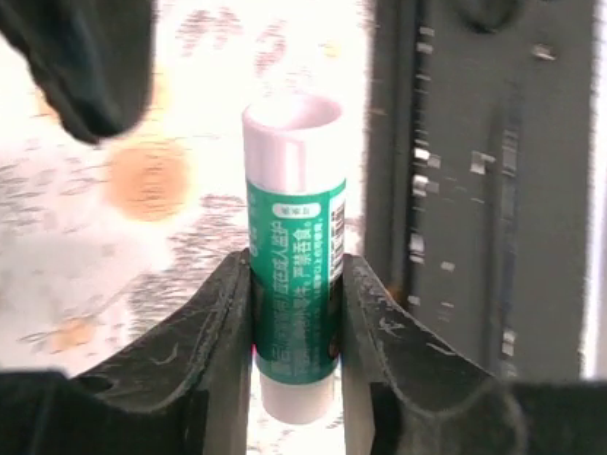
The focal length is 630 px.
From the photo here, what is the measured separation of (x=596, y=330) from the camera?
15.24 inches

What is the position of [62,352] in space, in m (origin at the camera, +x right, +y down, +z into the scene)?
(-0.109, 0.056, 0.288)

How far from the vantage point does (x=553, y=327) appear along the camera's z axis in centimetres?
37.6

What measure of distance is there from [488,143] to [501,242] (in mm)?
57

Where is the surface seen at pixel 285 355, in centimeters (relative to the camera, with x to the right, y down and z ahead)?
(-0.4, 2.6, 13.2)

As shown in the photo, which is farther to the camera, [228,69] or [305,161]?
[228,69]

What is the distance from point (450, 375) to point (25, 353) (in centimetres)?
25.1

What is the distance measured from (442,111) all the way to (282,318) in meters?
0.241

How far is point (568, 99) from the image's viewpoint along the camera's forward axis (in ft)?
1.198

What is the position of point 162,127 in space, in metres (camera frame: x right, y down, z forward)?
(-0.066, -0.047, 0.293)

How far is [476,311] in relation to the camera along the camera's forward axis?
0.358 metres

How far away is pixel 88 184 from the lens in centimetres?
28.4

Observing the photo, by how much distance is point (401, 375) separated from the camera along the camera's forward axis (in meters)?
0.079

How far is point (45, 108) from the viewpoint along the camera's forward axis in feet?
0.901

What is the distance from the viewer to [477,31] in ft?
1.118

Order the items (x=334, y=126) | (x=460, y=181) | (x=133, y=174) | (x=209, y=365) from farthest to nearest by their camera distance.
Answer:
(x=460, y=181), (x=133, y=174), (x=334, y=126), (x=209, y=365)

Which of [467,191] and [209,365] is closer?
[209,365]

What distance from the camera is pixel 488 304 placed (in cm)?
36.0

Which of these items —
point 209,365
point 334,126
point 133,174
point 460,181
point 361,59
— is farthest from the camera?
point 460,181

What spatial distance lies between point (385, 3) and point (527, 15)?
0.284 feet

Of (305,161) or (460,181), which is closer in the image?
(305,161)

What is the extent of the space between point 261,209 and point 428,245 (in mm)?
241
